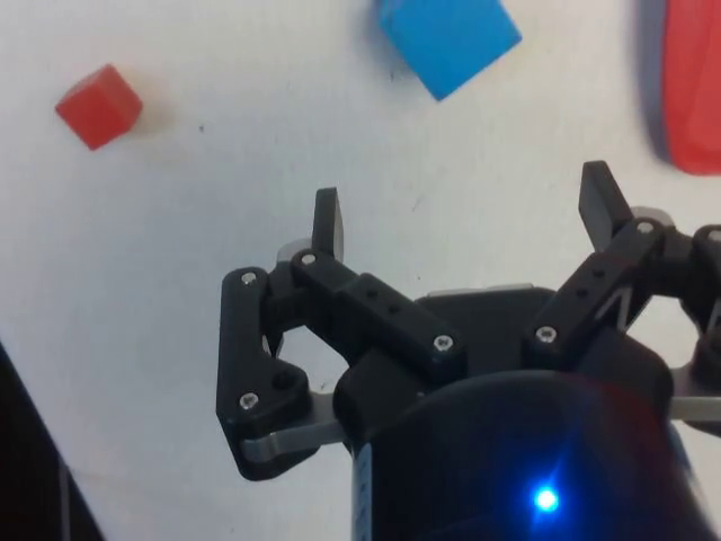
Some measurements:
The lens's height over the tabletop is 14.6 in.
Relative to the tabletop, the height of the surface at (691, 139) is 0.9 in.
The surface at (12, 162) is 0.0 in above the tabletop.
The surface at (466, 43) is 2.1 in above the tabletop.
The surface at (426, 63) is 2.0 in above the tabletop.
